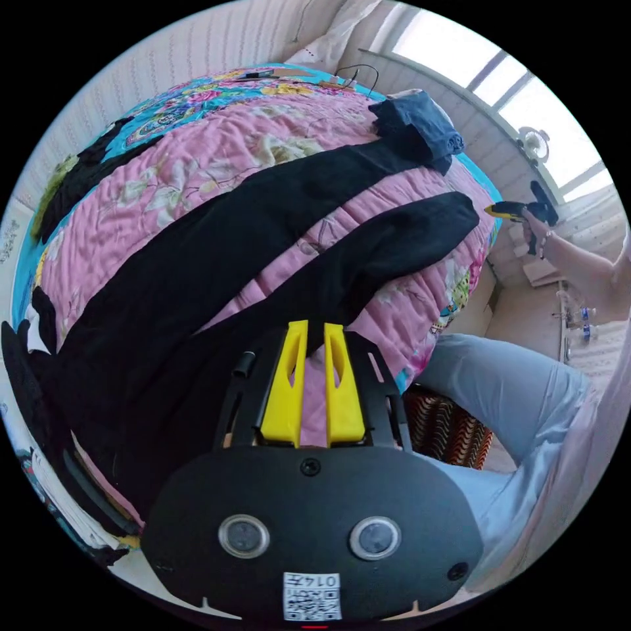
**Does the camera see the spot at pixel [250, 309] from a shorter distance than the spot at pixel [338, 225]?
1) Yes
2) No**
1

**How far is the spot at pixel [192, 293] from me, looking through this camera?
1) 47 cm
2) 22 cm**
2

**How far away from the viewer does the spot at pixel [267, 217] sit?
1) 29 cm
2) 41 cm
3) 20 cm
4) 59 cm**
1

